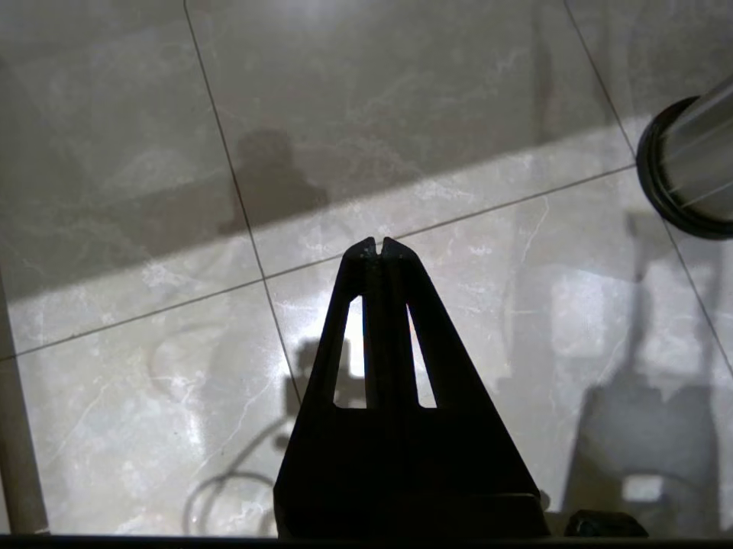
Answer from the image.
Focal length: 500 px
Can you tell how far the point at (453,130) is from the camera?

The camera is 30.8in from the point at (453,130).

Depth to the trash bin at pixel (726,171), please.

Roughly 26.4in.

Find the distance between the point at (377,189) and the camera.

Its depth is about 29.6in.

Between the trash bin at pixel (726,171) and the point at (453,130), how far is it?

roughly 14.2in

